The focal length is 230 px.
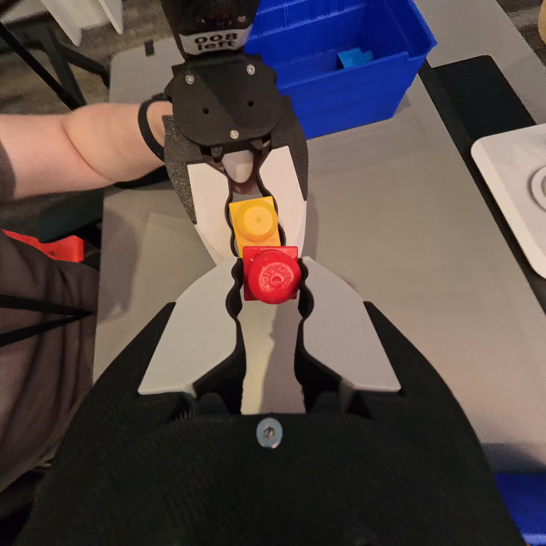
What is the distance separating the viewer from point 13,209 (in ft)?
4.687

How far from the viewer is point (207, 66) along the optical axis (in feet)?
0.490

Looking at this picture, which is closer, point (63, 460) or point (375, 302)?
point (63, 460)

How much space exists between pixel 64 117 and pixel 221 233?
340mm

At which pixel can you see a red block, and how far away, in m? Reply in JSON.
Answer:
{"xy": [270, 279], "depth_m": 0.112}

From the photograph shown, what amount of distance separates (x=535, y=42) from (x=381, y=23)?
1838 millimetres

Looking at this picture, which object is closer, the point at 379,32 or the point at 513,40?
the point at 379,32

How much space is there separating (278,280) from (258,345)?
21.1 centimetres

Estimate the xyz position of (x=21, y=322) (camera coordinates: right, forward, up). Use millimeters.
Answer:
(-323, 294, -63)

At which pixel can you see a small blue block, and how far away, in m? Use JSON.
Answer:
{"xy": [353, 57], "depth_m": 0.375}

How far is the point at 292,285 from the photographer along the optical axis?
0.115 metres

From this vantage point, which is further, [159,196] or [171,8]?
[159,196]

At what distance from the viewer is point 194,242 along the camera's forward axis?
1.168 ft

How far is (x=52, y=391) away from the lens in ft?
1.006

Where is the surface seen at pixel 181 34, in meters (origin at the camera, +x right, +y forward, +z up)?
(-0.046, 0.117, 0.121)

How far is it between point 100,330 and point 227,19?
38.0 centimetres

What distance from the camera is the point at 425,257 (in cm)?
30.6

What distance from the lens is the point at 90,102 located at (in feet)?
5.115

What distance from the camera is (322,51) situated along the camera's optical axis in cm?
42.8
